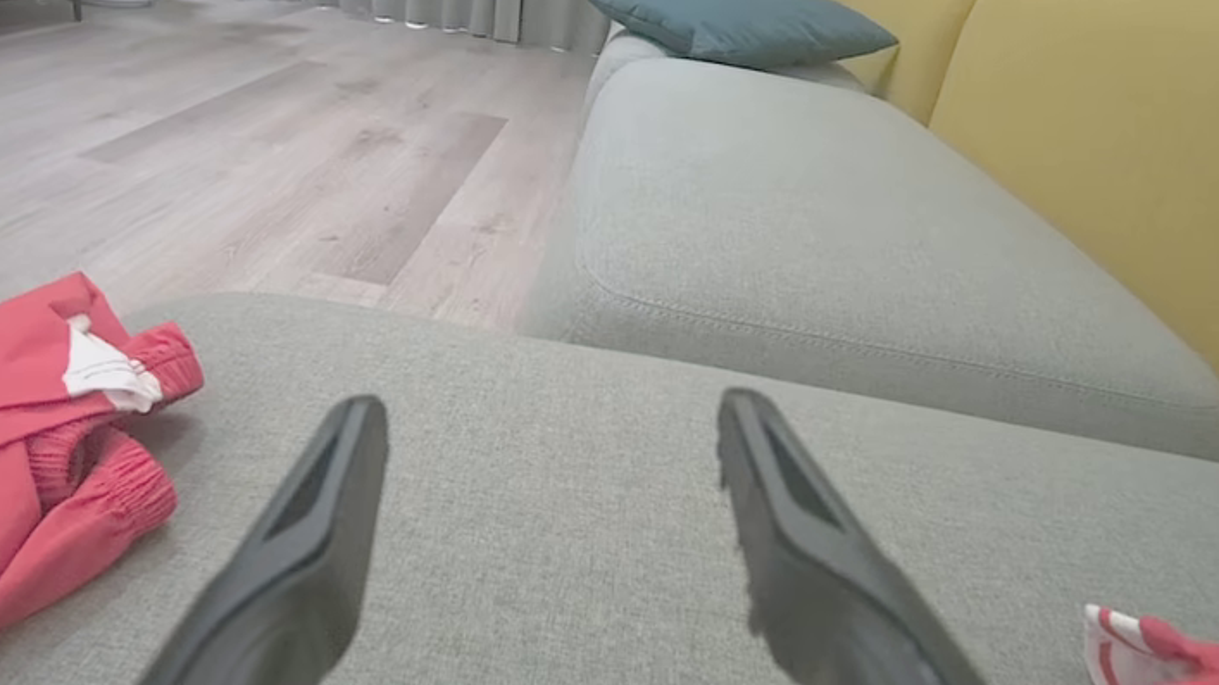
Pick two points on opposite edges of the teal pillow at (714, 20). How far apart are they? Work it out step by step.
Actual size: about 54.4 cm
Opposite edges: (610, 18), (877, 25)
Size in pixels = sqrt((877 - 610)^2 + (25 - 18)^2) = 267 px
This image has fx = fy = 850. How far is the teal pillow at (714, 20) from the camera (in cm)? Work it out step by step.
Distance from the camera = focal length * actual size / size in pixels = 850 * 54.4 / 267 = 173.2 cm
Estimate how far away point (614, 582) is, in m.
0.297
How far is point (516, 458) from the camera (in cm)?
35.9
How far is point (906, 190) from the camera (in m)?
0.898
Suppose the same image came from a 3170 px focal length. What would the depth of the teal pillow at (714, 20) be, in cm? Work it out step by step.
Distance from the camera = focal length * actual size / size in pixels = 3170 * 54.4 / 267 = 645.9 cm
